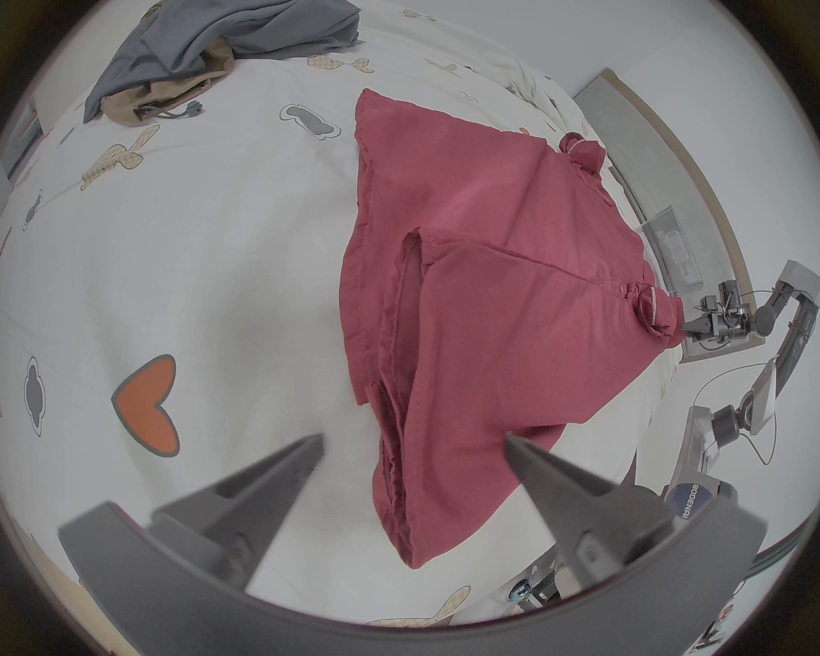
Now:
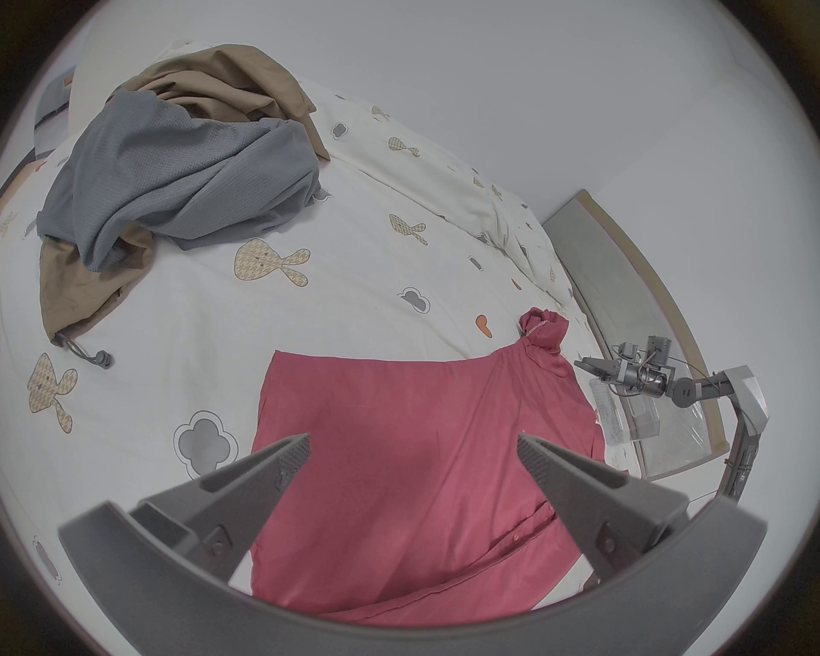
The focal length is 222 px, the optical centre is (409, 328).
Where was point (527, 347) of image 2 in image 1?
[570, 162]
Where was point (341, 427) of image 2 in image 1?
[433, 130]
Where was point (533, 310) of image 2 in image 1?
[570, 135]
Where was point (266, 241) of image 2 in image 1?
[328, 57]
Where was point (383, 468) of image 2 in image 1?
[477, 158]
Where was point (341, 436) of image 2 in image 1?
[435, 133]
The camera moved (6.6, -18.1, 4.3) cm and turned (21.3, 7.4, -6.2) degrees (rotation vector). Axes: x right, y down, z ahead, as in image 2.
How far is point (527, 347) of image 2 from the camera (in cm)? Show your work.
Same point in image 1: (570, 162)
Lens distortion: too large to triangulate
Depth by eye ≈ 38.3 cm
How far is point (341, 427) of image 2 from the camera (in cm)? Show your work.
Same point in image 1: (433, 130)
Lens distortion: too large to triangulate
Depth by eye ≈ 16.3 cm
